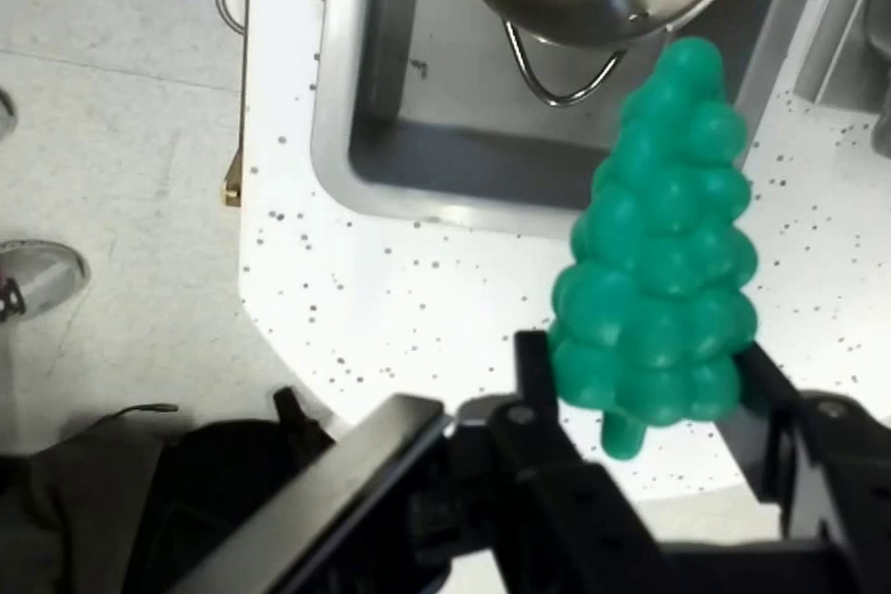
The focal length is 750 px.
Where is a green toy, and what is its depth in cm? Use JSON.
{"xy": [654, 325], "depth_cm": 14.5}
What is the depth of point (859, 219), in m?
0.360
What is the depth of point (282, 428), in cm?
105.9
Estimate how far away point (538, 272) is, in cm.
35.1
